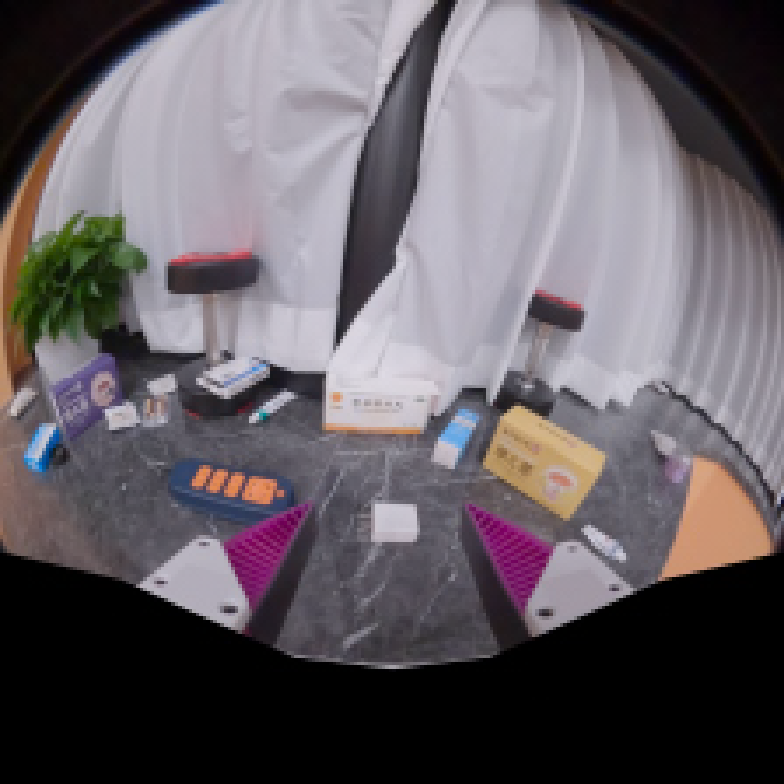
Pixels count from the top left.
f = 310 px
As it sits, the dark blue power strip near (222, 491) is 0.036 m tall.
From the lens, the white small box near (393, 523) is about 0.327 m away.
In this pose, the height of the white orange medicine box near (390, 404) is 0.078 m.
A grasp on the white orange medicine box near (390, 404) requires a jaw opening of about 0.084 m.
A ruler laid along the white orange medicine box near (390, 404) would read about 0.177 m.
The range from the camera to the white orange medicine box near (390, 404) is 0.492 m.
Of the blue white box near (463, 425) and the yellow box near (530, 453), the yellow box is taller.
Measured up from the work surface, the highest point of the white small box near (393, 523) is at 0.026 m.
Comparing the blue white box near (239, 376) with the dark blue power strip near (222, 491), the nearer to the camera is the dark blue power strip.
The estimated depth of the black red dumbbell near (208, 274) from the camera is 0.357 m.
